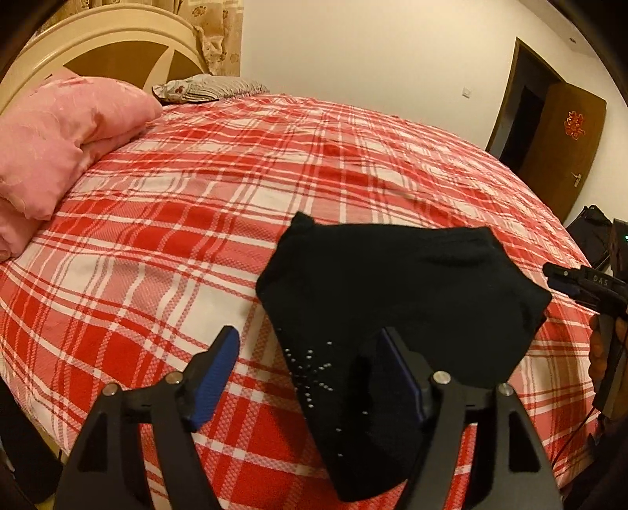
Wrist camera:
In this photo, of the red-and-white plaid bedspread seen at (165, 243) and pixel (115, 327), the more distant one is the red-and-white plaid bedspread seen at (165, 243).
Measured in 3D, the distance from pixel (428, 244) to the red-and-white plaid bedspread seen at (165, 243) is 234 mm.
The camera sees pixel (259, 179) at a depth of 297 mm.
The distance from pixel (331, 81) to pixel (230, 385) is 2266 mm.
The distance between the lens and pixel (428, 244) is 182 mm.
